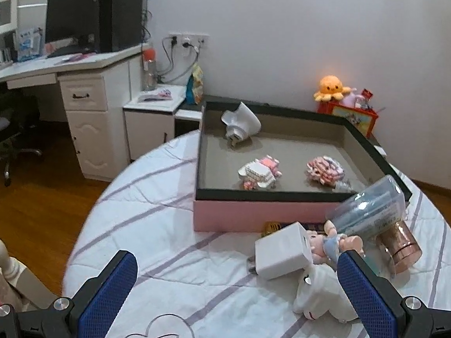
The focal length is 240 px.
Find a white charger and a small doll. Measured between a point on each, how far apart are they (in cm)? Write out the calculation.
White charger: pixel (282, 250), depth ≈ 20.9 cm
Small doll: pixel (334, 241), depth ≈ 20.3 cm
Difference across the image ≈ 4.9 cm
Depth difference = 20.9 - 20.3 = 0.6 cm
Straight-line distance = √(difference across the image² + depth difference²) = √(4.9² + 0.6²) = 4.9 cm
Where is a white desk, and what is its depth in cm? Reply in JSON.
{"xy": [85, 80], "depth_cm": 91.0}
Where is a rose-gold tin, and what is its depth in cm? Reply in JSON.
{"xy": [400, 241], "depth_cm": 22.6}
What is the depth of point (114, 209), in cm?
26.1
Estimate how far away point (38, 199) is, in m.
1.12
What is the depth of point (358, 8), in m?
1.00
